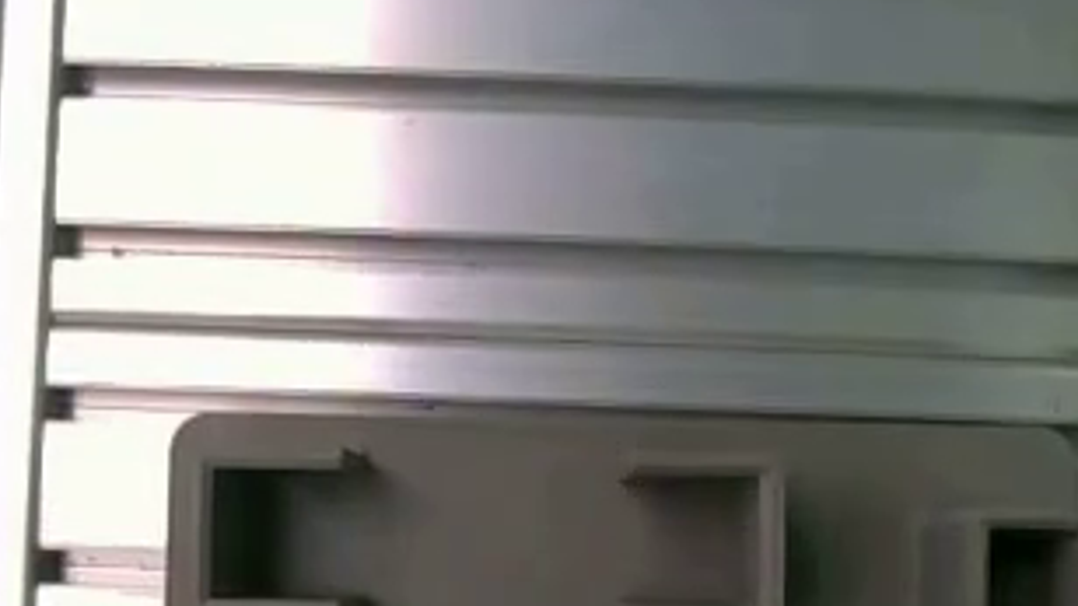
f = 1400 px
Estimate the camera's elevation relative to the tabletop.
about 34.0 centimeters
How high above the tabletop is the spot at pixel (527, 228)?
about 0.0 centimeters
